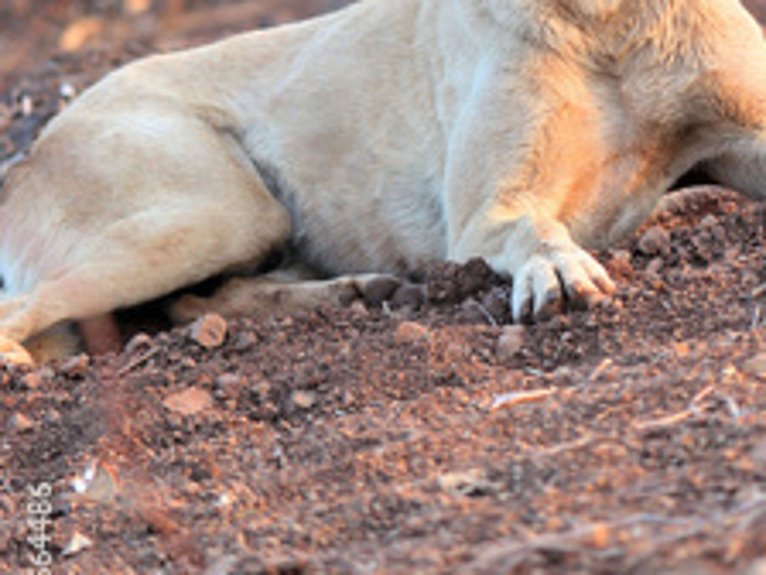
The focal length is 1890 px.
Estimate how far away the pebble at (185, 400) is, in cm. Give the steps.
Opposite edges: (165, 411), (212, 395)
Actual size ≈ 9.4 cm
Apparent size = √((212 - 165)² + (411 - 395)²) = 50 px
Depth = focal length × actual size / apparent size = 1890 × 9.4 / 50 = 355.3 cm
